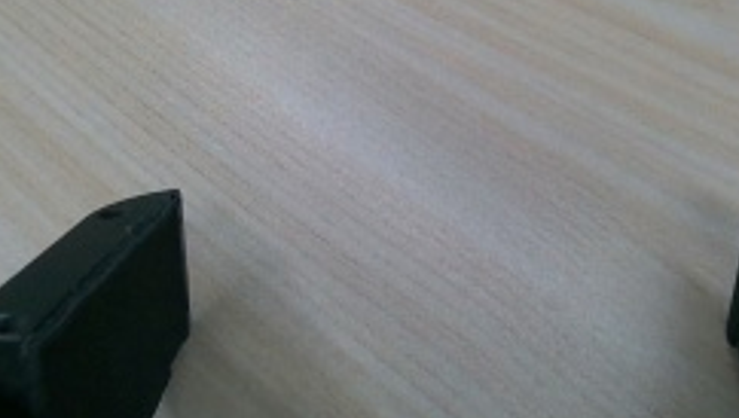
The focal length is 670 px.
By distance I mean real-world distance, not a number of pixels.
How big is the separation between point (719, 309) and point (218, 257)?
8.0 centimetres

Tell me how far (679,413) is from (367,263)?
0.052 m

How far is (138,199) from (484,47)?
0.238ft

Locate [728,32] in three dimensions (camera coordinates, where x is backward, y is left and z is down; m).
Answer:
(-0.126, -0.070, -0.035)

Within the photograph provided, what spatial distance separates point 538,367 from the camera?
10.0 cm

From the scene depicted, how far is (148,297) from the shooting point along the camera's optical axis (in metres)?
0.077

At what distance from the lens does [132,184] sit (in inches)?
4.56

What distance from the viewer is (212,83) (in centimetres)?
12.4

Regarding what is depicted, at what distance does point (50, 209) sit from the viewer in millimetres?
114

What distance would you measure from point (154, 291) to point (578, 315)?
0.063 m

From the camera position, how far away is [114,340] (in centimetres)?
7.0

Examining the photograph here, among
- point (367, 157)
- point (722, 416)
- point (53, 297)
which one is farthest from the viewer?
point (367, 157)

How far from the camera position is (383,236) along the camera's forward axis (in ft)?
0.362

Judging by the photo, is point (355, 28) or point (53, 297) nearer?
point (53, 297)

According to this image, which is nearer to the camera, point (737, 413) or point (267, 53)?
point (737, 413)

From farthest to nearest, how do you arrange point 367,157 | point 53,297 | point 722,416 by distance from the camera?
point 367,157, point 722,416, point 53,297

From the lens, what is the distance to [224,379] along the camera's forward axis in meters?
0.102

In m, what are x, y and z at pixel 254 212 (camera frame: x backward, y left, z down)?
(-0.113, 0.019, 0.000)

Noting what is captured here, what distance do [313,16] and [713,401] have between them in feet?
0.317

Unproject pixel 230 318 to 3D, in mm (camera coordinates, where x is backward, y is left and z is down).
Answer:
(-105, 22, 17)

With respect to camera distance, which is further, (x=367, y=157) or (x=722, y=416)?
(x=367, y=157)

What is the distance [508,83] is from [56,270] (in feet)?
0.277

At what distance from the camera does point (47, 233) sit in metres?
0.112
